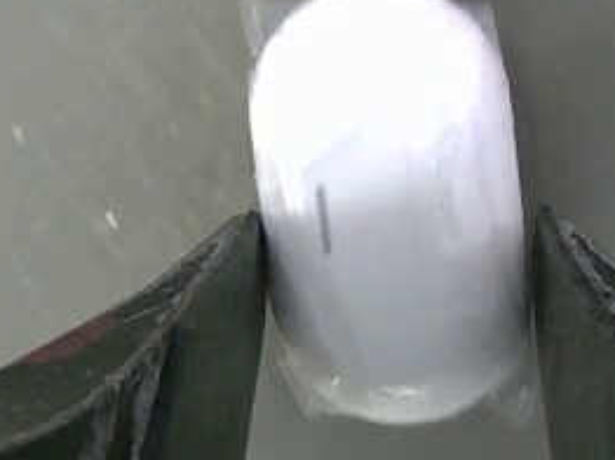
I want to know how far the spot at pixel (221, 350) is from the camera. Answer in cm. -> 11.5
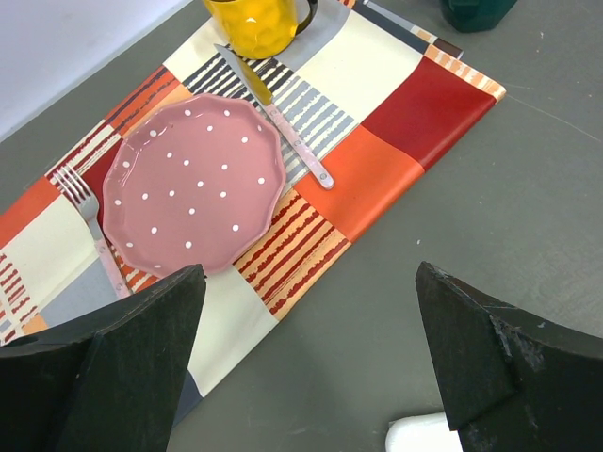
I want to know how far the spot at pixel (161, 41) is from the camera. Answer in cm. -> 45.8
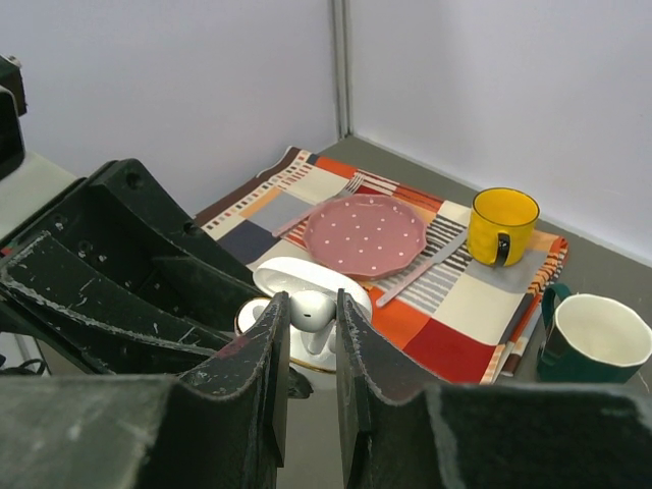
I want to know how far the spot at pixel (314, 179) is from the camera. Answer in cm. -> 79.1
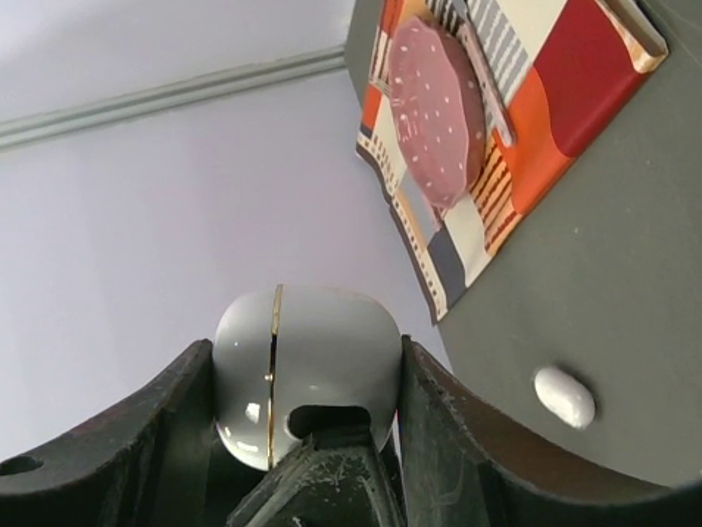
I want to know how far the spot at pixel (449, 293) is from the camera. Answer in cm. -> 74.1
